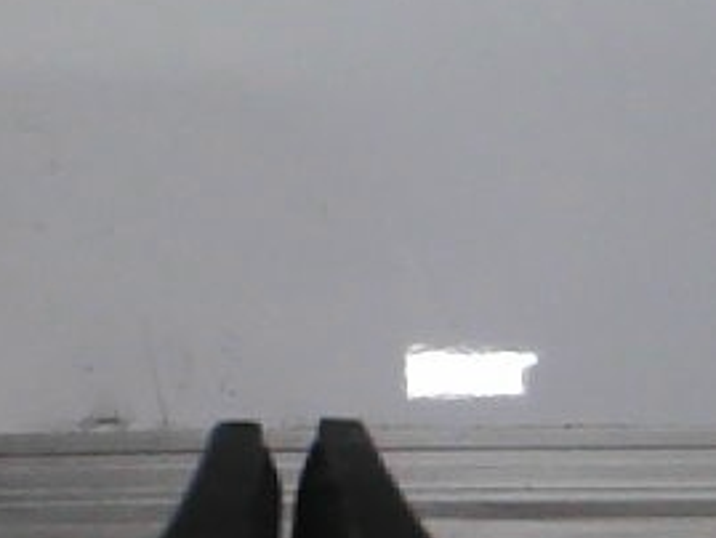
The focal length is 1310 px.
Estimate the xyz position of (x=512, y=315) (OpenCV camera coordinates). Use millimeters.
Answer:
(21, 6, 183)

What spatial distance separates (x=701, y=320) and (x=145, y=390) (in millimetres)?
76

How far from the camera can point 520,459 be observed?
0.574 ft

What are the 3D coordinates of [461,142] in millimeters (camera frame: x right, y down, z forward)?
(15, -18, 184)

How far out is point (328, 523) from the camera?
95mm

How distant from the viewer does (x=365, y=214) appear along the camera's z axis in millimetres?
183

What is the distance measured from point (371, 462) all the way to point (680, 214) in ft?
0.308

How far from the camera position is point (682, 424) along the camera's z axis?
18.3 cm

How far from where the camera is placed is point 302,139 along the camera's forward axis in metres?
0.183

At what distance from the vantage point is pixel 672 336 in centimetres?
18.3

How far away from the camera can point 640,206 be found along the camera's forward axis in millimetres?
185

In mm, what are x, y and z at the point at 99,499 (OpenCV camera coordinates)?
(-33, 29, 168)

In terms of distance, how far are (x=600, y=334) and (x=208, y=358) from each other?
53mm

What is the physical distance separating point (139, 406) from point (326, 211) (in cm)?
3.7

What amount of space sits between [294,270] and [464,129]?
3.1 centimetres

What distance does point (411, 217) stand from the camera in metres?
0.183

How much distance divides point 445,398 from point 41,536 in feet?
0.182

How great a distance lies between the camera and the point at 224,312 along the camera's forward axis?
0.181m
